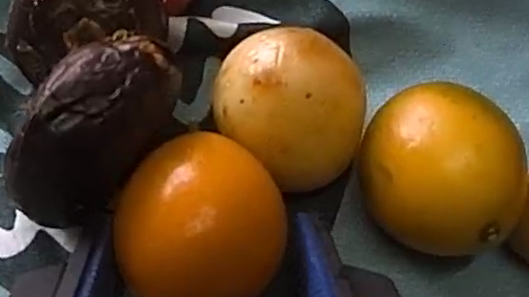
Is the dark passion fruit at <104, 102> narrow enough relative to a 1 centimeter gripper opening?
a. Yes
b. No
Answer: b
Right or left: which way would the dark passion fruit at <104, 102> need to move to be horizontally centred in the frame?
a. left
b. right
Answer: b
